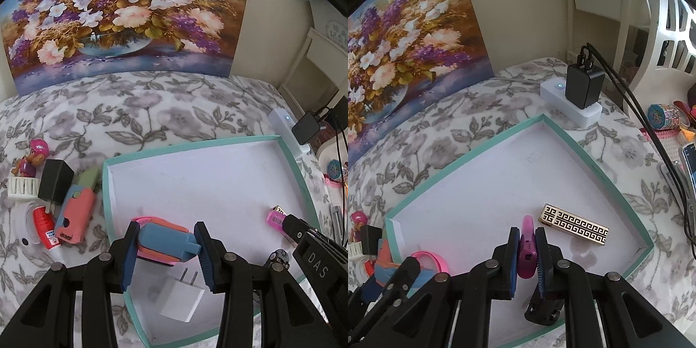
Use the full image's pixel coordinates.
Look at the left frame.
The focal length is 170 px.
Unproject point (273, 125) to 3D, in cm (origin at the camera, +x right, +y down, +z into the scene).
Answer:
(21.8, -11.0, 30.3)

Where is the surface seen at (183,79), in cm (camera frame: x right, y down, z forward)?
(2.3, -21.7, 33.2)

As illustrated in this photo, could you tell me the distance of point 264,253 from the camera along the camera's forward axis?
0.183m

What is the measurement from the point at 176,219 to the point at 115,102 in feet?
0.769

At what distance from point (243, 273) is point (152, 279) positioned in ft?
0.439

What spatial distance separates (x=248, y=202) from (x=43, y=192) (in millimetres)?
270

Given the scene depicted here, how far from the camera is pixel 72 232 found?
0.497 ft

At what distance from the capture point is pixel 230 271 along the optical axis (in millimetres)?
66

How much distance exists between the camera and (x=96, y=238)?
17.2 cm

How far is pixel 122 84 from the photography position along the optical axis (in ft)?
0.992

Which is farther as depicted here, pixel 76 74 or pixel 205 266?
pixel 76 74

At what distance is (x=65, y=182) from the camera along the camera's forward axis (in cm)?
17.8

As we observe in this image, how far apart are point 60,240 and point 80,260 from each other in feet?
0.120

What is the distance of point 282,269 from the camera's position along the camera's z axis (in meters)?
0.059

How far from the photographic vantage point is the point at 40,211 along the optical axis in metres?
0.149

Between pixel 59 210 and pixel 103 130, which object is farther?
pixel 103 130

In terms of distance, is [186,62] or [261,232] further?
[186,62]

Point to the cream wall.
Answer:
(254,39)
